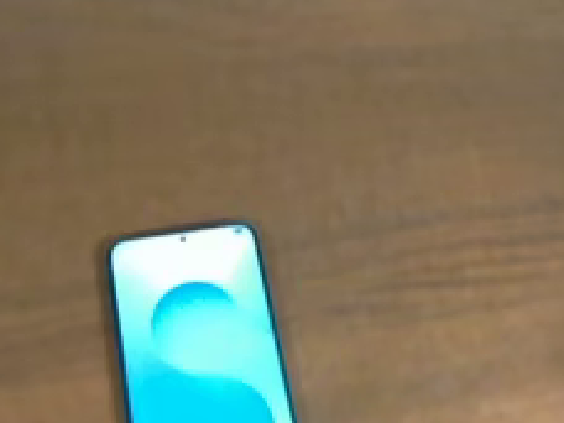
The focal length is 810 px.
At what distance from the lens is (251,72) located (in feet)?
1.543

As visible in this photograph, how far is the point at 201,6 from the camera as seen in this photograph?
48.5cm

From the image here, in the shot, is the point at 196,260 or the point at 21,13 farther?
the point at 21,13

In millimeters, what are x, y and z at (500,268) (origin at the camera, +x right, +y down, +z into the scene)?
(121, 31, 438)

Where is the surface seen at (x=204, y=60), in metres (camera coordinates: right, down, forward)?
(-0.045, -0.088, 0.469)

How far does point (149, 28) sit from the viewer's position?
0.473m

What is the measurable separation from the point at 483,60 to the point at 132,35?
217 millimetres

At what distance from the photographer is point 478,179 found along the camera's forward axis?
1.513 ft

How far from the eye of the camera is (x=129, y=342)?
0.387 meters

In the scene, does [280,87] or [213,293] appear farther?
[280,87]

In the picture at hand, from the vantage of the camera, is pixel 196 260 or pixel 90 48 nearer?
pixel 196 260

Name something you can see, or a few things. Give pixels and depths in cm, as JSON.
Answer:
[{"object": "phone", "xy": [209, 397], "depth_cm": 38.0}]

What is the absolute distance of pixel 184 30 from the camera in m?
0.475

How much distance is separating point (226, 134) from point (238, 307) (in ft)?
0.338

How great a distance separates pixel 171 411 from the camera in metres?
0.375

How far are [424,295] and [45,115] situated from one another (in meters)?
0.224

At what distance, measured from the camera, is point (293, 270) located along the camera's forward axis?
0.420 m

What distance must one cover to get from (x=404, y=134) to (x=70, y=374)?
223mm
